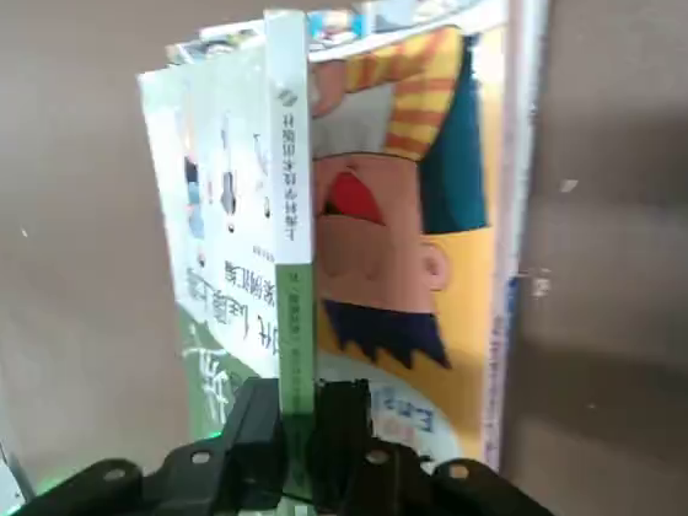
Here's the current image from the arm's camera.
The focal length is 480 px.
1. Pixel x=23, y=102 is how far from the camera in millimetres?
About 451 mm
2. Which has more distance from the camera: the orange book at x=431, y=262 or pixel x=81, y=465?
Pixel x=81, y=465
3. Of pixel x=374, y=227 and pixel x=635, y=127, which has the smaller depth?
Pixel x=635, y=127
